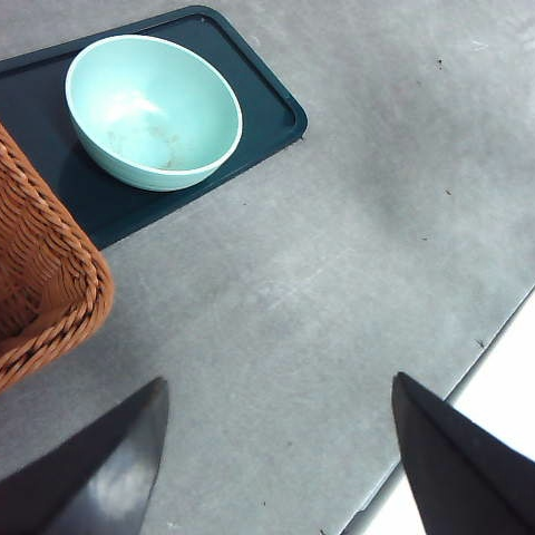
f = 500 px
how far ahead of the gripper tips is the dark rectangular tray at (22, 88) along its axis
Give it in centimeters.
30.2cm
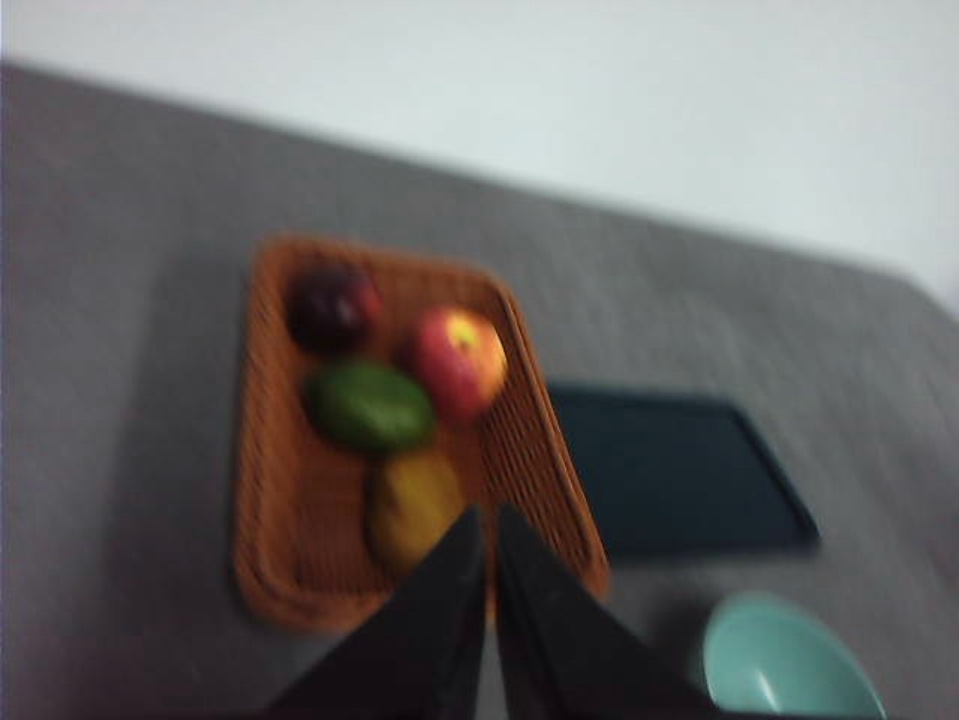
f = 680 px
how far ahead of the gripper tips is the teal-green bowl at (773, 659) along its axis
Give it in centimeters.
23.6cm
